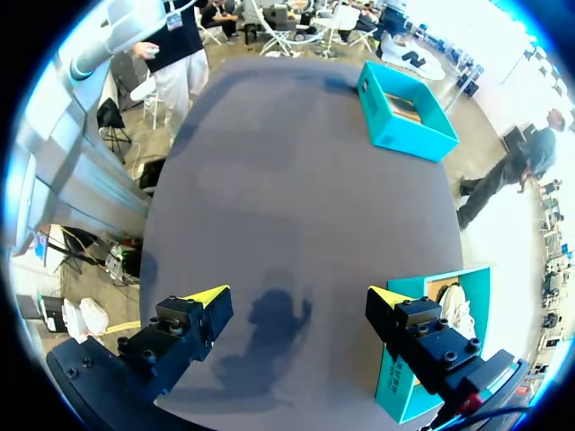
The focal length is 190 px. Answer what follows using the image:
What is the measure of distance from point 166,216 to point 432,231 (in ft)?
2.486

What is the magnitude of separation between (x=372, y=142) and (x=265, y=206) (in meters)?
0.394

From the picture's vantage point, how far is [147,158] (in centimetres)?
127.3

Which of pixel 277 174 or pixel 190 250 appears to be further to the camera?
pixel 277 174

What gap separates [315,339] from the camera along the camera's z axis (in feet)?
1.196

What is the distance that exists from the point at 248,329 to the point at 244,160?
423mm

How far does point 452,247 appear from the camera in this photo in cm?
46.6

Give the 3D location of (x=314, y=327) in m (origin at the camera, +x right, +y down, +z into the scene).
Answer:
(0.033, 0.237, 0.374)

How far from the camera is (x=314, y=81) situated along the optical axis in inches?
24.46

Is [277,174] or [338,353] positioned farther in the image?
[277,174]

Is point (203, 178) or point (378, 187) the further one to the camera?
point (378, 187)

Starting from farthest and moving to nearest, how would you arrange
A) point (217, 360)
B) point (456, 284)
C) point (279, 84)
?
1. point (279, 84)
2. point (456, 284)
3. point (217, 360)

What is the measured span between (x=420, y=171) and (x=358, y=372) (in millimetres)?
637

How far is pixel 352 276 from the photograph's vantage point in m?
0.416

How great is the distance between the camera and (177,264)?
1.248 ft

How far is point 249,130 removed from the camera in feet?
1.670

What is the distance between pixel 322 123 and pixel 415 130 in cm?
29.3

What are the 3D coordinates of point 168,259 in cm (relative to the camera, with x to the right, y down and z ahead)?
(-32.7, 9.7, 38.0)

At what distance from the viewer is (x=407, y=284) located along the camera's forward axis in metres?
0.336

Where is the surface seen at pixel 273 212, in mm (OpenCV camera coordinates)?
(-63, -20, 442)

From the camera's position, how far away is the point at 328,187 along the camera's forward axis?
0.475 m

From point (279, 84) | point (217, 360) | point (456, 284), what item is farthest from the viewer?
point (279, 84)

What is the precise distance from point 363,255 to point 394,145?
1.208 ft
